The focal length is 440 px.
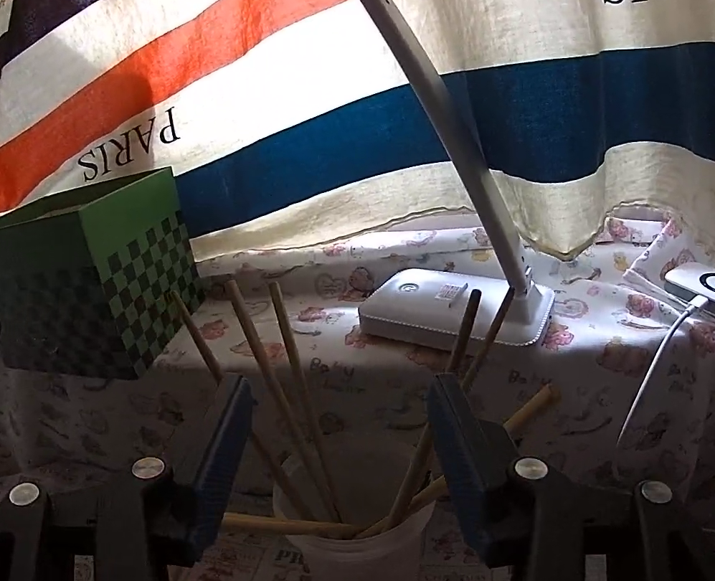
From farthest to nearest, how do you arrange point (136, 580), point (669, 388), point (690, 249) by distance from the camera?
1. point (690, 249)
2. point (669, 388)
3. point (136, 580)

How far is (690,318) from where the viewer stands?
25.7 centimetres

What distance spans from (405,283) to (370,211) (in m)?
0.071

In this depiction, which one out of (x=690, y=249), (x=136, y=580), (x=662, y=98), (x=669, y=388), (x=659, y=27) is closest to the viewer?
(x=136, y=580)

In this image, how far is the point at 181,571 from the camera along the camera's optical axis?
0.921ft

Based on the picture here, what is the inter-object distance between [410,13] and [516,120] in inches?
4.10

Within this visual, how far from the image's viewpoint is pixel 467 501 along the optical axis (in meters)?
0.079

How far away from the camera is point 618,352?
0.263 metres

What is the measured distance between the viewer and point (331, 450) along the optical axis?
28.5 centimetres

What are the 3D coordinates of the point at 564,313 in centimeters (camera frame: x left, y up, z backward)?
(-15.4, -1.9, -30.3)

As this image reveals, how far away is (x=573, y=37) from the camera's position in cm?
18.3

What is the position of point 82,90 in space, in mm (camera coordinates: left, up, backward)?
(245, 177, -308)

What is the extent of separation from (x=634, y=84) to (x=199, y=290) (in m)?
0.402

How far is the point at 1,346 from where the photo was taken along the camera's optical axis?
307 mm

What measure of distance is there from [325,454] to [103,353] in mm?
178

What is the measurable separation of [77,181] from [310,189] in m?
0.256

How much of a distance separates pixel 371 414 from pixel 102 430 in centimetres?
26.0

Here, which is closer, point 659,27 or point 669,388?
point 659,27

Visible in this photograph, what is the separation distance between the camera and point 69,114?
12.43 inches

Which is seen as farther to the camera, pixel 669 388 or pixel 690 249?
pixel 690 249

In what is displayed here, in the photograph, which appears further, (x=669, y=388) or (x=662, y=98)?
(x=669, y=388)

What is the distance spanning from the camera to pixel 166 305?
0.341 meters

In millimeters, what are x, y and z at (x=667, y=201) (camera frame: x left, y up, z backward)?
(-216, 59, -246)
